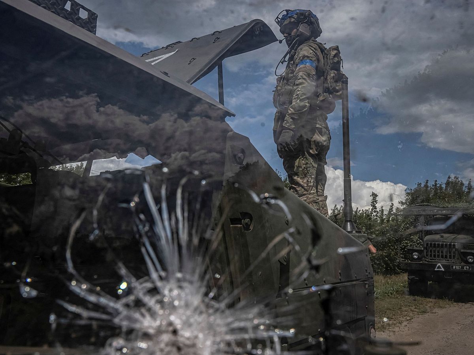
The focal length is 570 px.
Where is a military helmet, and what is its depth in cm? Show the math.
Location: (298, 21)
Edge pixels: (275, 18), (320, 25)
Apparent span = √((320 - 275)² + (25 - 18)²) = 46 px
Real span ≈ 31.5 cm
Depth = focal length × real span / apparent span = 570 × 31.5 / 46 = 390.3 cm
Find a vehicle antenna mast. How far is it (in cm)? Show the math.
Location: (346, 161)
Edge pixels: (345, 77), (350, 232)
Apparent span = √((350 - 345)² + (232 - 77)²) = 155 px
Real span ≈ 101.6 cm
Depth = focal length × real span / apparent span = 570 × 101.6 / 155 = 373.6 cm
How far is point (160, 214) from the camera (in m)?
2.688
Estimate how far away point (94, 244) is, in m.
2.808
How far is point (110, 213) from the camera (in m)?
2.729
